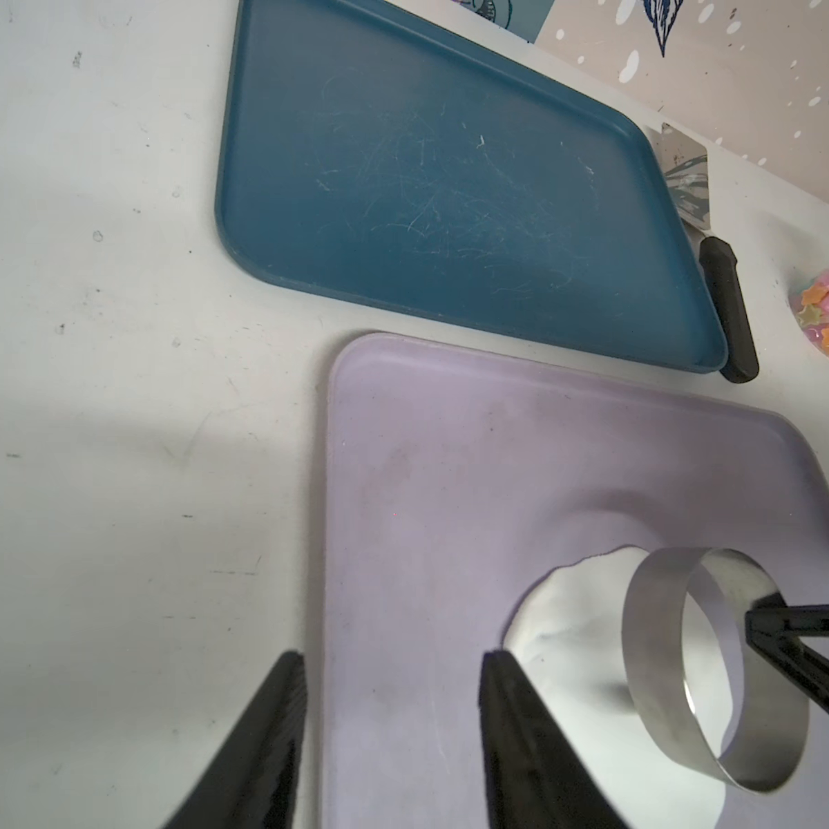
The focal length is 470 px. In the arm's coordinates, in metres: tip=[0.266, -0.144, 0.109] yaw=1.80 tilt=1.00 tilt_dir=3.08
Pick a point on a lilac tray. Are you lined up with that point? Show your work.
Lilac tray: at (506, 468)
Spot straight below the gripper: (291, 663)
Gap right in the picture ≈ 0.104 m
Gap up in the picture ≈ 0.086 m
Picture right, in the arm's axes = (cos(yaw), sin(yaw)) = (cos(1.80), sin(1.80)) = (-0.227, 0.974)
Picture up, in the arm's axes = (-sin(yaw), cos(yaw)) = (-0.974, -0.227)
Move = gap right × picture right + gap up × picture up = 0.104 × (-0.227, 0.974) + 0.086 × (-0.974, -0.227) = (-0.107, 0.082) m
New position = tip + move = (0.266, -0.144) + (-0.107, 0.082) = (0.159, -0.062) m
Length of the move = √((-0.107)² + 0.082²) = 0.135 m
Lined up (within 0.02 m)? 0.135 ≥ 0.02, so no
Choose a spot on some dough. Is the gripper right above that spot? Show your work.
Dough: at (565, 637)
Spot straight below the gripper: (291, 663)
Gap right in the picture ≈ 0.127 m
Gap up in the picture ≈ 0.009 m
Picture right, in the arm's axes = (cos(yaw), sin(yaw)) = (cos(1.80), sin(1.80)) = (-0.227, 0.974)
Picture up, in the arm's axes = (-sin(yaw), cos(yaw)) = (-0.974, -0.227)
Move = gap right × picture right + gap up × picture up = 0.127 × (-0.227, 0.974) + 0.009 × (-0.974, -0.227) = (-0.038, 0.122) m
New position = tip + move = (0.266, -0.144) + (-0.038, 0.122) = (0.228, -0.022) m
Length of the move = √((-0.038)² + 0.122²) = 0.128 m
Lined up (within 0.02 m)? 0.128 ≥ 0.02, so no
